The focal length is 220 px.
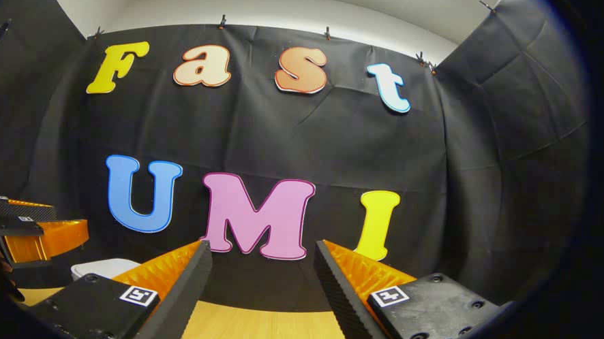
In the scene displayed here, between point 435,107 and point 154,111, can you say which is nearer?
point 154,111

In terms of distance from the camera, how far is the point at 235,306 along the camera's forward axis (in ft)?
2.144

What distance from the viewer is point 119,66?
1.914ft

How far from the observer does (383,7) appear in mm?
1462

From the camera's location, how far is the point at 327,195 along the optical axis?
0.725 meters

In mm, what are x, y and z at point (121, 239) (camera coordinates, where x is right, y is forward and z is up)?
(-694, 598, -356)

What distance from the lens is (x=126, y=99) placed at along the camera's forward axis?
58.1 centimetres

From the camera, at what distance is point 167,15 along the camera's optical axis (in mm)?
945

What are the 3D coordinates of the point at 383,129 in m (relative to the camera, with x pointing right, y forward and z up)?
(0.324, 0.789, 0.166)

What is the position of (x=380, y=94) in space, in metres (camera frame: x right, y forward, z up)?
(0.346, 0.817, 0.343)

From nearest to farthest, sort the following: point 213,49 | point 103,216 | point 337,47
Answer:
point 103,216 < point 213,49 < point 337,47

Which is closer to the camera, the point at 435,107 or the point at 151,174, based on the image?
the point at 151,174

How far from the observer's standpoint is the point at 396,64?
891 millimetres

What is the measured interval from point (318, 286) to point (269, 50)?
110.1cm

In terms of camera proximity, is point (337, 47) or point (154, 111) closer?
point (154, 111)

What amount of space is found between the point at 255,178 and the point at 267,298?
527mm

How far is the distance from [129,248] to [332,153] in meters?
0.889

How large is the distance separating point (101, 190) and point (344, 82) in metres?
1.067

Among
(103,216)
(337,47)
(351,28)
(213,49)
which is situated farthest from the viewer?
(351,28)

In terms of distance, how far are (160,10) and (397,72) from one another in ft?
5.747

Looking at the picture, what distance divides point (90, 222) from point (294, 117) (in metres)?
0.923

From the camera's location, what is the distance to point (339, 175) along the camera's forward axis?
73.8 centimetres

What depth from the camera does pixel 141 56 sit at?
2.020ft
